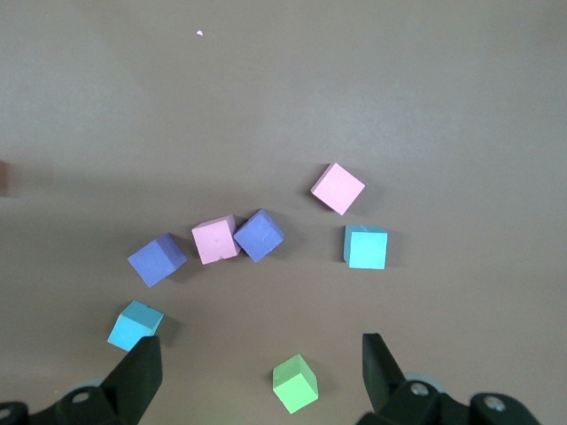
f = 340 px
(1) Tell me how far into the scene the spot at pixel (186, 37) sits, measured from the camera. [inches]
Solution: 22.1 in from the camera.
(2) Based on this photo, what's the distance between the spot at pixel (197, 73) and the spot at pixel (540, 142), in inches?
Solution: approx 23.4 in
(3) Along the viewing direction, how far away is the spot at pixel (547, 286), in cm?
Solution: The depth is 62.1 cm.
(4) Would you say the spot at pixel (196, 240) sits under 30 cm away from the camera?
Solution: no
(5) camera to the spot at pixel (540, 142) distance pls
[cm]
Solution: 57.8 cm or so.
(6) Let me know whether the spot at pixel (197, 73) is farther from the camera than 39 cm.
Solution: yes
